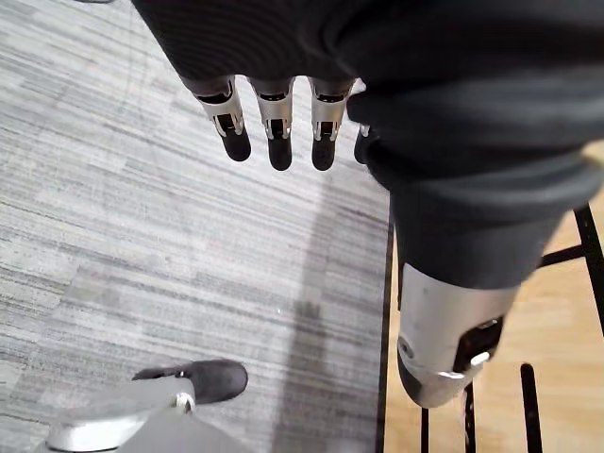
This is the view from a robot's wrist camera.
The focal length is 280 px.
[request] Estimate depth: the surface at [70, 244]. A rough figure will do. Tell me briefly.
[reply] Measured from the camera, the surface at [70, 244] is 0.52 m away.
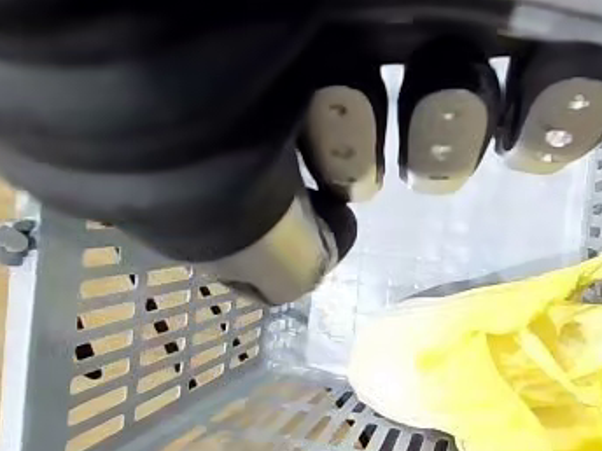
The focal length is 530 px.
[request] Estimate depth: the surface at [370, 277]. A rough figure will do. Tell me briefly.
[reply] Measured from the camera, the surface at [370, 277] is 0.36 m away.
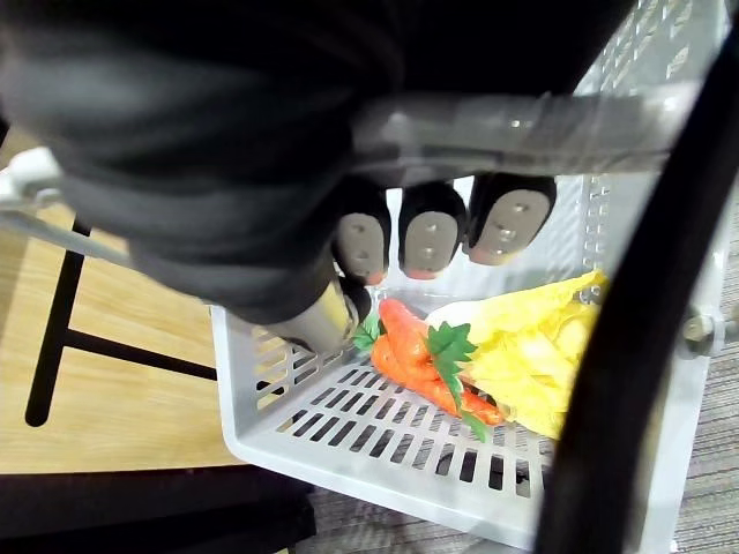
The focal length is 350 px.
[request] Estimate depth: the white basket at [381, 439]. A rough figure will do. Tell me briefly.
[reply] Measured from the camera, the white basket at [381, 439] is 0.27 m away.
